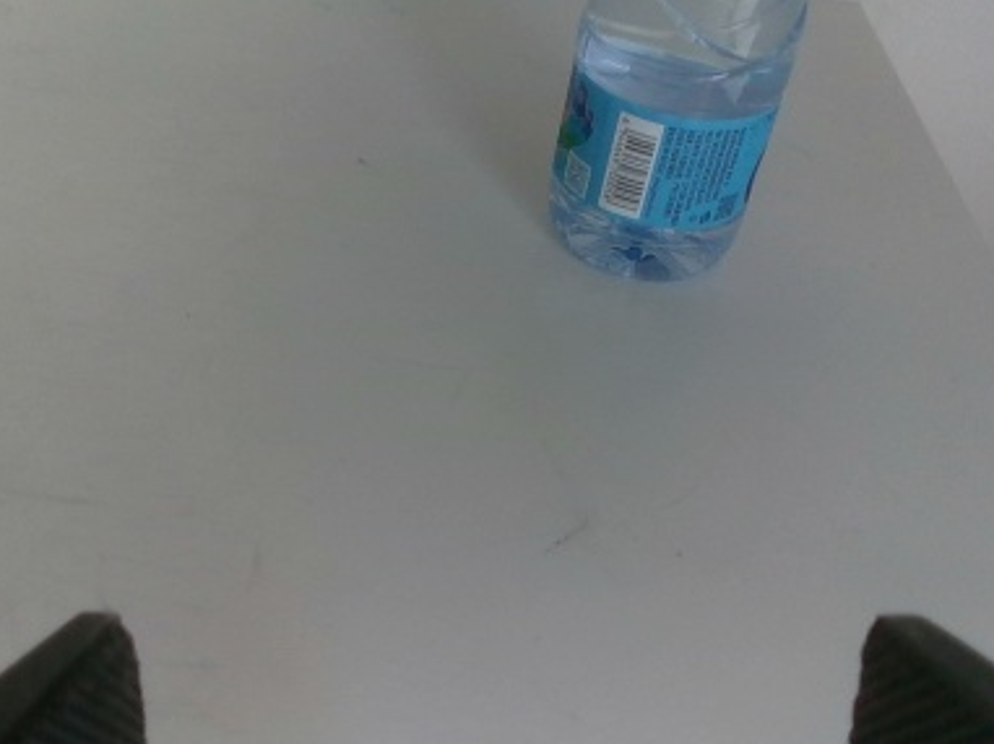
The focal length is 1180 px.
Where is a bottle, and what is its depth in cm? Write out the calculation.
Pixel: (693, 19)
Endpoints: (577, 59), (776, 109)
Size in pixels = sqrt((776 - 577)^2 + (109 - 59)^2) = 205 px
True size: about 6.2 cm
Distance = focal length * true size / size in pixels = 1180 * 6.2 / 205 = 35.7 cm
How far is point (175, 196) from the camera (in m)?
0.394
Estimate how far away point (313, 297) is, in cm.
36.3
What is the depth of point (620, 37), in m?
0.345
